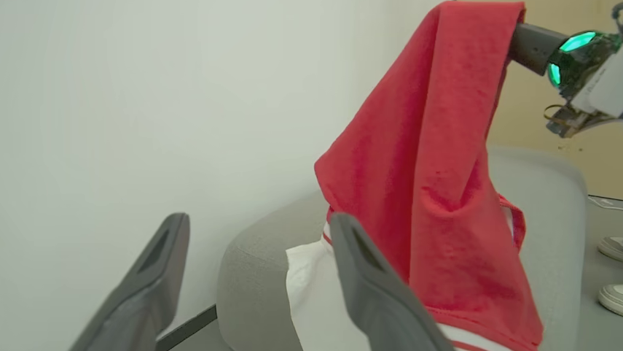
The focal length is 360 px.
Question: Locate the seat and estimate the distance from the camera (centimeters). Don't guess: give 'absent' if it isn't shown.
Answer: [267, 264], 65 centimetres

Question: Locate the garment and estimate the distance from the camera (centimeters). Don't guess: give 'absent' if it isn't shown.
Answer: [427, 160], 26 centimetres

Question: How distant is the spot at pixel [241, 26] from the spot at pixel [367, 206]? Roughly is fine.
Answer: 73 centimetres

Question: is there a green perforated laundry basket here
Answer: nope

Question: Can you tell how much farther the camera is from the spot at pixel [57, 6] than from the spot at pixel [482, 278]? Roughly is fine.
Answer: 33 centimetres

